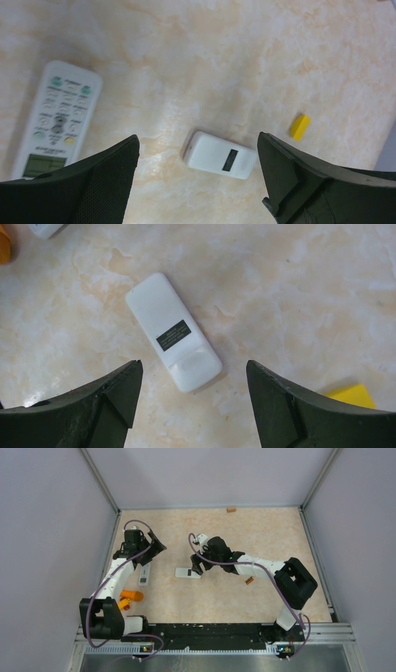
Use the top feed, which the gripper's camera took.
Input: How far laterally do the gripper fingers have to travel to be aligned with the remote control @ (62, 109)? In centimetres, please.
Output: left by 13.4 centimetres
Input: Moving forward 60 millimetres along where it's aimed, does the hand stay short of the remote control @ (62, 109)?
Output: no
